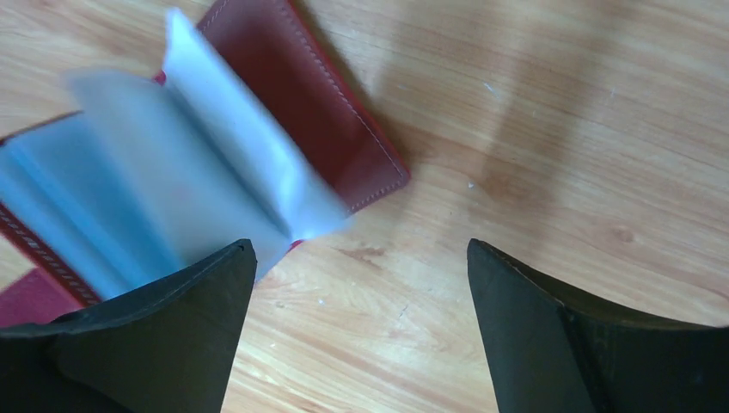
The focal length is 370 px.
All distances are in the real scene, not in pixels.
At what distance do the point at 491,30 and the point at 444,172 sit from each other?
5.6 cm

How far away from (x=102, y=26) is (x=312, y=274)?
0.15m

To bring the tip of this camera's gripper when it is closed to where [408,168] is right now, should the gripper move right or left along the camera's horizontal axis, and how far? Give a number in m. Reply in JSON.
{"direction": "right", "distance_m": 0.027}

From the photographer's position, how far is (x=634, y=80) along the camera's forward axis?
4.88 inches

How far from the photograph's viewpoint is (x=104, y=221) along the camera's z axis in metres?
0.13

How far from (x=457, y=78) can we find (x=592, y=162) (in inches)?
2.37

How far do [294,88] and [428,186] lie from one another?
0.232 ft

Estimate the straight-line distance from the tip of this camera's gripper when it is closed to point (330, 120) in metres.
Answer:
0.06

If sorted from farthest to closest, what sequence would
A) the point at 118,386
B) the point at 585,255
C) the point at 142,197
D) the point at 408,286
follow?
the point at 408,286 → the point at 585,255 → the point at 142,197 → the point at 118,386

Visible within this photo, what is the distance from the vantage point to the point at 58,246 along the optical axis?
127mm

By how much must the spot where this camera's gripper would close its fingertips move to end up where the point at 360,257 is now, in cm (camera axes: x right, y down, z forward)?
(0.6, 0.9, 3.8)

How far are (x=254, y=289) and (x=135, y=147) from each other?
11.1 centimetres

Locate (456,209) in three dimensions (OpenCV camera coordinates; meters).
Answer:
(0.042, 0.002, 0.162)

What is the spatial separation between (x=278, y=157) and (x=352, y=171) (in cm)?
3.5

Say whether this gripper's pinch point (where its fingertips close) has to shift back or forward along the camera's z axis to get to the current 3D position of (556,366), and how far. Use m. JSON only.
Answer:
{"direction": "back", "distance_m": 0.071}

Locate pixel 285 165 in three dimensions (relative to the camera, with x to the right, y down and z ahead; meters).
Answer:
(-0.029, -0.015, 0.145)

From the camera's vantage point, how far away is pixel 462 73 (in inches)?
5.40

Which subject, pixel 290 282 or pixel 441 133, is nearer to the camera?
pixel 441 133

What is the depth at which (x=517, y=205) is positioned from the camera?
0.504ft

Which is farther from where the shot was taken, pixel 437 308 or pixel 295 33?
pixel 437 308

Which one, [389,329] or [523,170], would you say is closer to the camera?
[523,170]

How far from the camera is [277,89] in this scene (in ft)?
0.51

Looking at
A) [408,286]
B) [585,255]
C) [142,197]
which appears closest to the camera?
[142,197]

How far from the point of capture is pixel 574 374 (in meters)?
0.07

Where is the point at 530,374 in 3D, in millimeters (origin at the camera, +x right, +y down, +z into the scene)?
(42, 42, 91)

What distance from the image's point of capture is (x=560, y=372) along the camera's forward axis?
0.08 metres

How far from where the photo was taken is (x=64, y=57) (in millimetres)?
180
